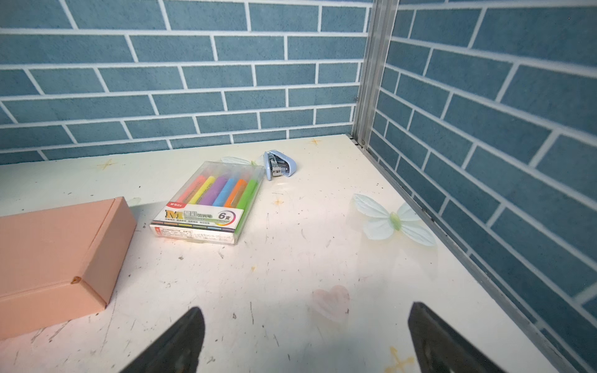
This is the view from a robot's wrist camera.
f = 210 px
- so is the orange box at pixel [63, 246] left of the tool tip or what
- Yes.
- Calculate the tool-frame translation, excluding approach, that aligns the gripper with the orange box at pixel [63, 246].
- 219 millimetres left, then 38 millimetres down.
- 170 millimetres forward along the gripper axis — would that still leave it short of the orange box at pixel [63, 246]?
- No.
